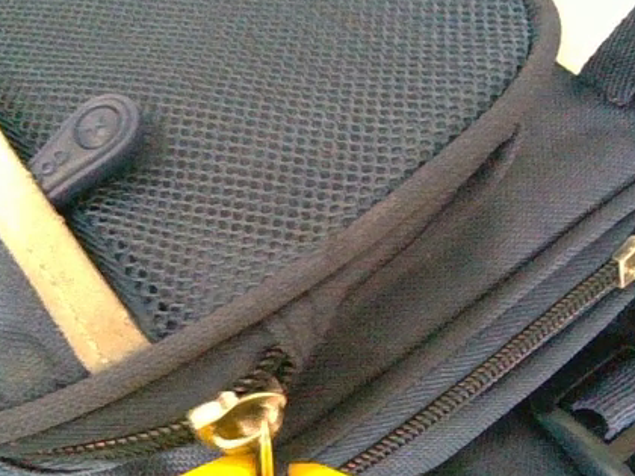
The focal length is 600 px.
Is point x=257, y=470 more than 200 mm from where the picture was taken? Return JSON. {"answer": false}
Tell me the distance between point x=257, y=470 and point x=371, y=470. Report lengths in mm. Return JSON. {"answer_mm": 40}
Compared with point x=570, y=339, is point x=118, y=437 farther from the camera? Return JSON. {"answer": false}
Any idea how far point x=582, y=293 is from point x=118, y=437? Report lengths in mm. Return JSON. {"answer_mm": 96}
